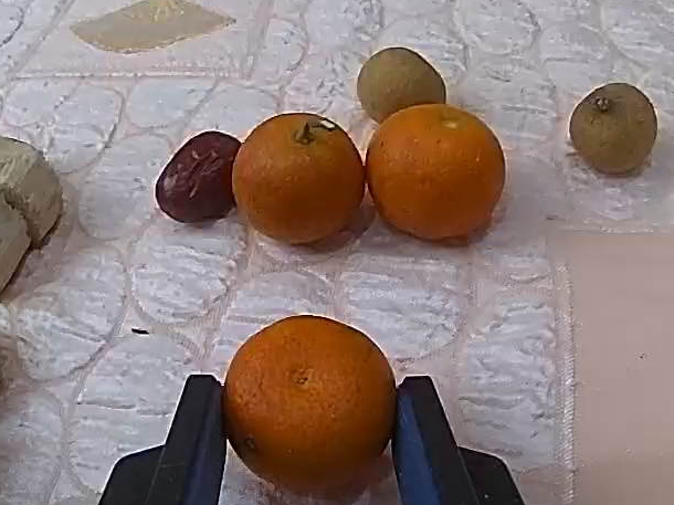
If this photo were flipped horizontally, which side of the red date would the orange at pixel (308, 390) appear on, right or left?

Left

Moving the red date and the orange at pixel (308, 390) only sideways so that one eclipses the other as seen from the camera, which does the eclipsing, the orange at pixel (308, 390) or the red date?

The orange

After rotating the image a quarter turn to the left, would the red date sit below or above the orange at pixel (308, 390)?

Below

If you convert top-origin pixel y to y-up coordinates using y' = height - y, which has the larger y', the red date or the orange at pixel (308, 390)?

The red date

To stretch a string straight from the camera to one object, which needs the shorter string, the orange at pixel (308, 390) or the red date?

The orange

